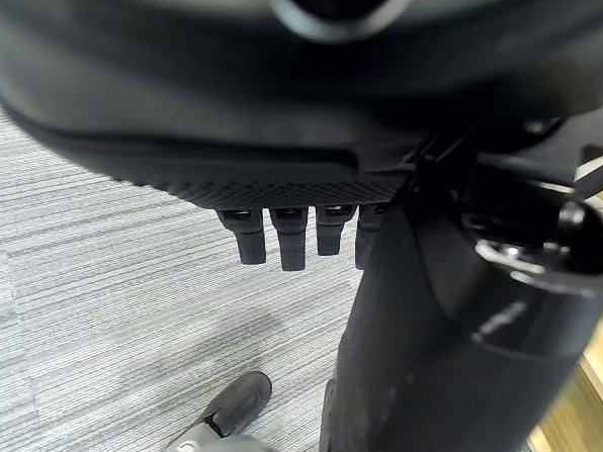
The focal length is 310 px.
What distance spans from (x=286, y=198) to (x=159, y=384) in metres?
0.519

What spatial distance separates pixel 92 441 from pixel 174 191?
1.807ft

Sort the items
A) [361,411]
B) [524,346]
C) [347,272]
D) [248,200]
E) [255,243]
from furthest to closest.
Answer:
[347,272] > [255,243] > [248,200] > [361,411] > [524,346]

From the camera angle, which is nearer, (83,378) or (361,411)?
(361,411)

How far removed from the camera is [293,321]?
57.0 cm

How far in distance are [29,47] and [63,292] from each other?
1.886 feet

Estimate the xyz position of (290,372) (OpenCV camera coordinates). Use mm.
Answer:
(-19, 260, 539)

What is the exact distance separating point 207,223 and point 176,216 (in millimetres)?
56

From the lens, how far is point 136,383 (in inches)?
18.82

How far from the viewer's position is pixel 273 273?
0.592 meters

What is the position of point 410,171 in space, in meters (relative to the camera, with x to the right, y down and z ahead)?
(0.024, -0.012, 0.068)

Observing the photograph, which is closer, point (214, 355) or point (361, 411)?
point (361, 411)

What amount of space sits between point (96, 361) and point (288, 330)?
0.301 m

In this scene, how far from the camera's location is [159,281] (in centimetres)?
53.4

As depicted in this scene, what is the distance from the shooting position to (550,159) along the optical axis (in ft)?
0.186

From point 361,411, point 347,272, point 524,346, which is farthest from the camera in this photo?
point 347,272

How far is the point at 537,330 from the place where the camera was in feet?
0.144

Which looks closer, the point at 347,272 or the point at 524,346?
the point at 524,346

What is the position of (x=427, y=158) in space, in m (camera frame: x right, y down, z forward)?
(0.026, -0.014, 0.063)

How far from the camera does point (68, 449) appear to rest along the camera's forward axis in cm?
43.4

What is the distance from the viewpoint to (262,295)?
1.876 ft

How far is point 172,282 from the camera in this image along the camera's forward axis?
0.539 m

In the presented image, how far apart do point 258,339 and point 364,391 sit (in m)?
0.515
